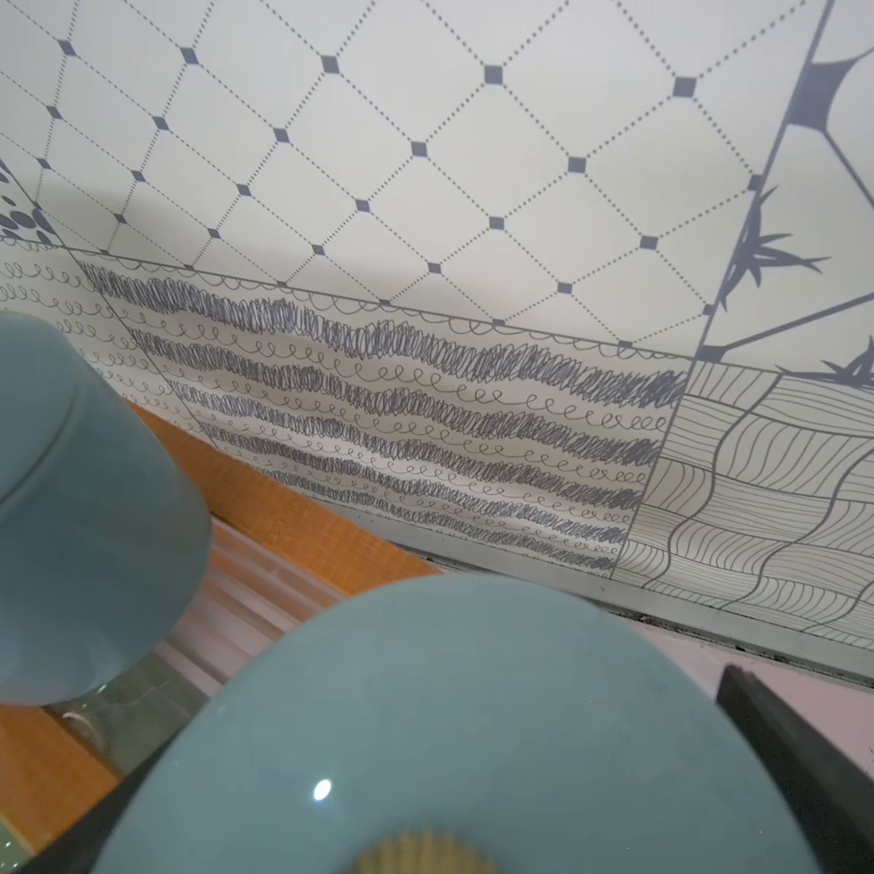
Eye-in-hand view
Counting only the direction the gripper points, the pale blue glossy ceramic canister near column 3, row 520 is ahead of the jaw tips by 16 millimetres.
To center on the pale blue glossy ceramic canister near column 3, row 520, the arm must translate left.
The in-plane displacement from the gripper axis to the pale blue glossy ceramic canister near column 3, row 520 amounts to 96 millimetres left and 29 millimetres up.
